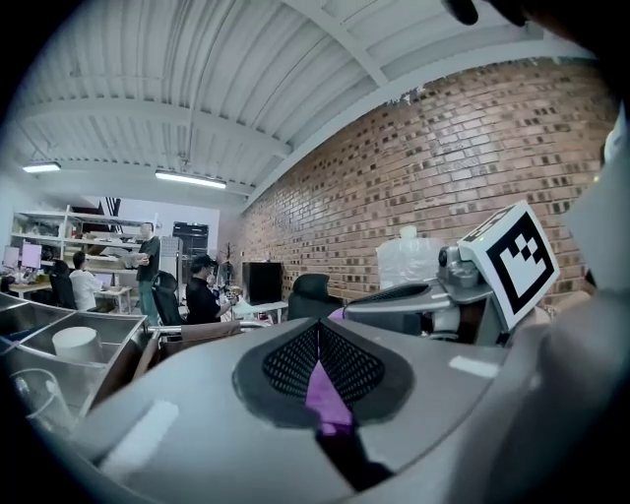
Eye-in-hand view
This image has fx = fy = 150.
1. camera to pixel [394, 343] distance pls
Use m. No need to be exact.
0.07 m
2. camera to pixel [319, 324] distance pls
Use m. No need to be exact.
0.10 m
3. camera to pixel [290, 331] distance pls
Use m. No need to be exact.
0.08 m
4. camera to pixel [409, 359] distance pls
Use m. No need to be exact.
0.05 m
